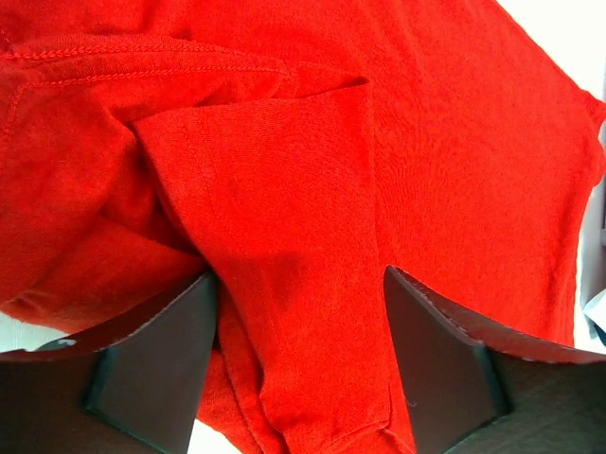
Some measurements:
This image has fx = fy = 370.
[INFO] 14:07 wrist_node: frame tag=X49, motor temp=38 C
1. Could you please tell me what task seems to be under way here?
A gripper seems to be handling or arranging a garment, perhaps to fold it or spread it out.
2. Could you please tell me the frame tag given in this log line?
The frame tag in the log line is X49.
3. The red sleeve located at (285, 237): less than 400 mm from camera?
Yes.
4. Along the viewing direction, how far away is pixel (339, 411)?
About 192 mm.
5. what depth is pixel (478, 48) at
About 286 mm.
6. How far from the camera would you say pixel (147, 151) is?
About 136 mm.
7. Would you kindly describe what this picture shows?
Two dark gripper fingers reach in from the bottom edge over a crumpled bright red garment with visible stitching, lying on a white surface.
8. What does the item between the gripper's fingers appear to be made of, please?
Soft woven or knitted fabric.
